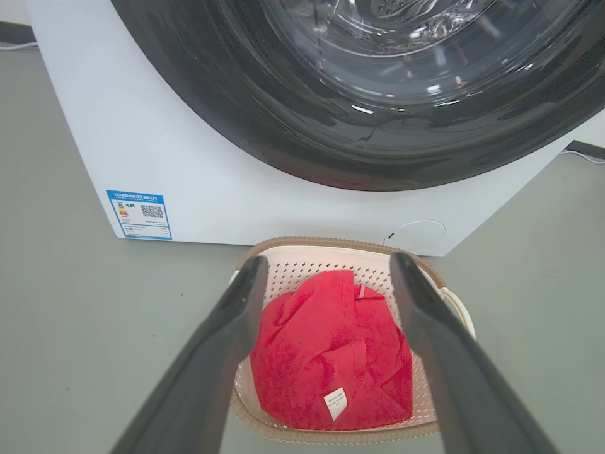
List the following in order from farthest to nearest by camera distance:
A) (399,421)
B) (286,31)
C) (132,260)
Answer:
(132,260) > (399,421) > (286,31)

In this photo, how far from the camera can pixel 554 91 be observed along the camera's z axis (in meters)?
0.273

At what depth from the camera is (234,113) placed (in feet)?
0.953

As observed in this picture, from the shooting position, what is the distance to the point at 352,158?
0.335 metres

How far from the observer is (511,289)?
61.0 centimetres

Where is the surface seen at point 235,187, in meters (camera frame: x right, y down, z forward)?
(-0.087, -0.052, 0.407)

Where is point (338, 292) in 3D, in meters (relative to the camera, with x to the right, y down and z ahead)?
(0.049, 0.090, 0.417)

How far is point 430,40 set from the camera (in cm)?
28.6

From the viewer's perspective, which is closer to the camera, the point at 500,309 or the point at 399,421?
the point at 399,421

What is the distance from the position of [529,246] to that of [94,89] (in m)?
0.863

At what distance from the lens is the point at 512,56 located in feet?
0.905

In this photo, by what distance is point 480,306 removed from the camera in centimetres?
57.4

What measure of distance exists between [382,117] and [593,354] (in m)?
0.688

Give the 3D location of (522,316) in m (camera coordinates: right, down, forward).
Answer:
(0.449, 0.184, 0.579)

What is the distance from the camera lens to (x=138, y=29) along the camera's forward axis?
225mm

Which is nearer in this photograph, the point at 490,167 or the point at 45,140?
the point at 490,167

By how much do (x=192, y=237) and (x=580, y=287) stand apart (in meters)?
0.852

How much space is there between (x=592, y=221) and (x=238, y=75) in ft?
3.421

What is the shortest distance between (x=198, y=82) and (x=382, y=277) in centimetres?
34.1

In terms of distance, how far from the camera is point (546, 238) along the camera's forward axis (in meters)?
0.715

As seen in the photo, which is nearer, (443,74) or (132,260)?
(443,74)

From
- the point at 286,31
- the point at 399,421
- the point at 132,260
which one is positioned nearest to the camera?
the point at 286,31

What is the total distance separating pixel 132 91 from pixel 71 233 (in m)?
0.325
